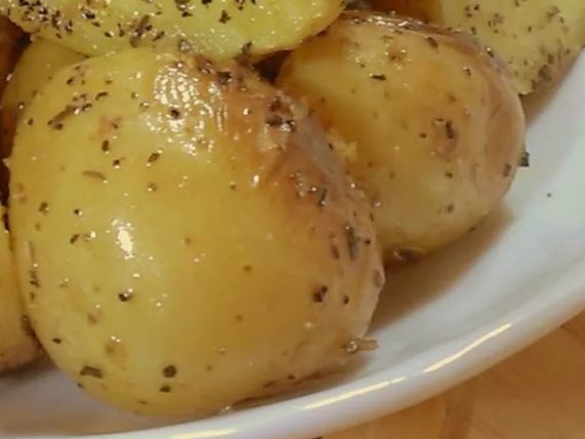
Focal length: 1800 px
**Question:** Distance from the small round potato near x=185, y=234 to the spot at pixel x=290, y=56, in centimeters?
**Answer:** 3.3

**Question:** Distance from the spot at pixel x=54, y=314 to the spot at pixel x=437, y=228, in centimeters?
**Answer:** 4.8

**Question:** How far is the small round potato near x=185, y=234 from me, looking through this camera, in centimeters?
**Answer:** 19.3

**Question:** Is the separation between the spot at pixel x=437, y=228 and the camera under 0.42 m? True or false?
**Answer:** True

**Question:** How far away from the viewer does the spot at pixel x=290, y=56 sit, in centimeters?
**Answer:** 21.8

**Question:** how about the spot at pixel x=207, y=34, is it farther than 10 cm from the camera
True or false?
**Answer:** True

